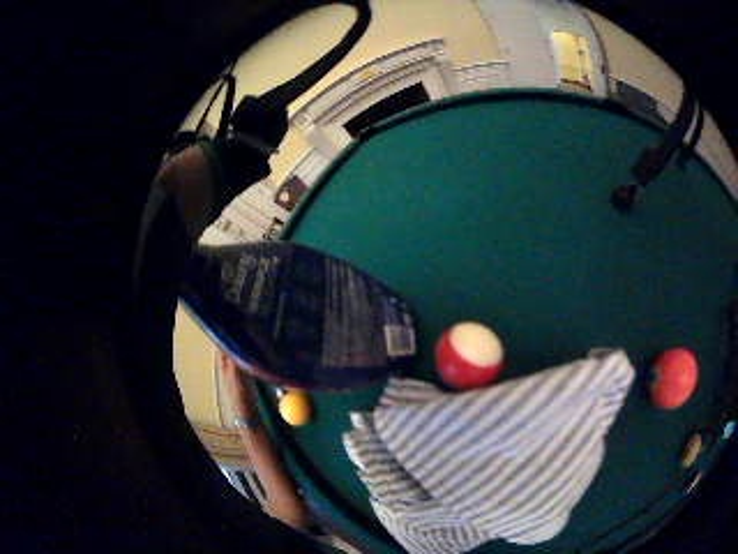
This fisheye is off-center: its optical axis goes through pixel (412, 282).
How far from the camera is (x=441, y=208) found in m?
0.264

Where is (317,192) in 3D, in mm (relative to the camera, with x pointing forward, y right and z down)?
(693, -451, -426)

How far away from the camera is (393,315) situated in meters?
0.162

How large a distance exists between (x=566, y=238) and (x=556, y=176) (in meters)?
0.125

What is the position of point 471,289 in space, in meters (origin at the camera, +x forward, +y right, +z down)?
(0.189, 0.065, 0.007)

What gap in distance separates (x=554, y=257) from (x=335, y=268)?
217 millimetres

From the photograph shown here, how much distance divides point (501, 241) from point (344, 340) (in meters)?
0.196

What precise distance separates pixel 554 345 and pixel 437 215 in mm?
232

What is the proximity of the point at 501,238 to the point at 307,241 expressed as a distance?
54.5 centimetres

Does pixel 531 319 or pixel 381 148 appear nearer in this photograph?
pixel 531 319

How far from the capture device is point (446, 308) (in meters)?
0.194

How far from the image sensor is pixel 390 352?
0.477ft

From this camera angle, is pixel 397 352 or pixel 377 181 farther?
pixel 377 181

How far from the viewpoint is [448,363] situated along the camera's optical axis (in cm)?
12.2

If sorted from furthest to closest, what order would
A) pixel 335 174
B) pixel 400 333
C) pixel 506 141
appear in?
pixel 335 174 → pixel 506 141 → pixel 400 333

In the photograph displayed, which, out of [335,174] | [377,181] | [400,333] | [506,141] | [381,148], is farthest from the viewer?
[335,174]

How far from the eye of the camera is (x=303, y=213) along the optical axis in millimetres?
665

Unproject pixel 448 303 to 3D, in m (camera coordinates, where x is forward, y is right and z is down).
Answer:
(0.195, 0.040, 0.023)

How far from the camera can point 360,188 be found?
0.465m

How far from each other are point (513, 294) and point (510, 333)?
0.133 ft

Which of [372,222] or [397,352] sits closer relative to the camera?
[397,352]

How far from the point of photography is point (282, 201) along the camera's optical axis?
1791 millimetres

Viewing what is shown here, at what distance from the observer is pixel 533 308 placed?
14.8cm
